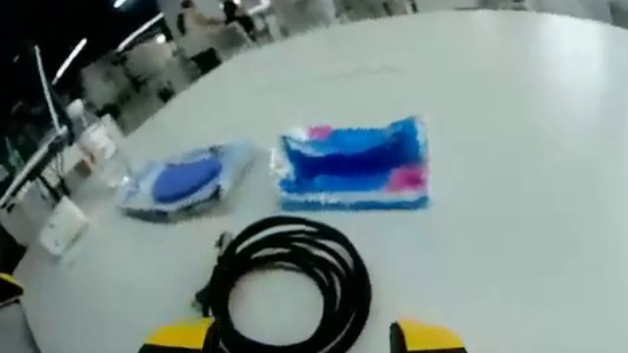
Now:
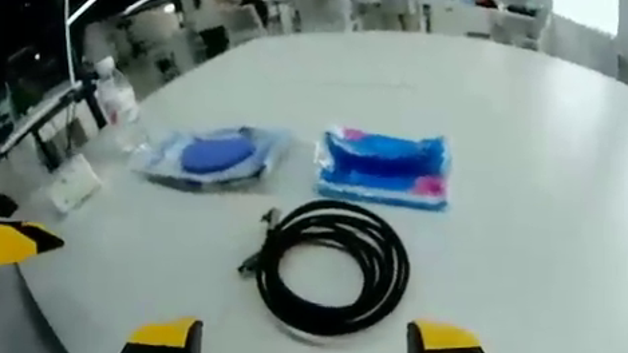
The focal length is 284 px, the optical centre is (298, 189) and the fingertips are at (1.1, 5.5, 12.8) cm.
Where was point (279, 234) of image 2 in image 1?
[229, 261]
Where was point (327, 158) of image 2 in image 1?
[285, 166]
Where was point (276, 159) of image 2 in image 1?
[235, 176]
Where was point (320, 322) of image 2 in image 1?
out of view
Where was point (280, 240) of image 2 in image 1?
[231, 267]
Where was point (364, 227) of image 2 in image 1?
[324, 242]
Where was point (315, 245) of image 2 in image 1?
[270, 269]
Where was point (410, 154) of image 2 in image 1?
[378, 143]
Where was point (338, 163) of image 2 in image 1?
[299, 169]
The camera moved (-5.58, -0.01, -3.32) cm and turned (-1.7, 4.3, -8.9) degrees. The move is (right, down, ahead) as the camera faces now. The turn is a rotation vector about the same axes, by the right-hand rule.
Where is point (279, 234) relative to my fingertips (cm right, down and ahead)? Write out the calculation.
Same point in image 1: (229, 261)
Lens distortion: small
Without the rotation = (229, 261) rotated by (1.7, -4.3, 8.9) degrees = (197, 240)
Shift in x = 197 - 279 = -82 px
Pixels from centre = 197 - 298 = -101 px
Depth = (focal length · move right - pixels from centre · move ahead) / shift = (284 · (-5.58) - (-101) · (-3.32)) / (-82) = (-1584.72 - 335.32) / (-82) = -1920.04 / (-82) = 23.4 cm
Right of the camera = (x - centre x) · depth / focal length = (279 - 298) · 23.4 / 284 = -1.6 cm
Down from the camera = (y - centre y) · depth / focal length = (234 - 189) · 23.4 / 284 = 3.7 cm
Offset = (right, down, depth) - fingertips = (-1.6, 3.7, 23.4) - (1.1, 5.5, 12.8) = (-2.7, -1.8, 10.6) cm
Would closing now pinch that exact spot? no
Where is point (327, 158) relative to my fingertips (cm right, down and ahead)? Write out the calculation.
Same point in image 1: (285, 166)
Lens distortion: small
Without the rotation = (285, 166) rotated by (1.7, -4.3, 8.9) degrees = (268, 154)
Shift in x = 268 - 327 = -59 px
Pixels from centre = 268 - 298 = -30 px
Depth = (focal length · move right - pixels from centre · move ahead) / shift = (284 · (-5.58) - (-30) · (-3.32)) / (-59) = (-1584.72 - 99.6) / (-59) = -1684.32 / (-59) = 28.5 cm
Right of the camera = (x - centre x) · depth / focal length = (327 - 298) · 28.5 / 284 = 2.9 cm
Down from the camera = (y - centre y) · depth / focal length = (158 - 189) · 28.5 / 284 = -3.1 cm
Offset = (right, down, depth) - fingertips = (2.9, -3.1, 28.5) - (1.1, 5.5, 12.8) = (1.8, -8.6, 15.7) cm
Would closing now pinch that exact spot? no
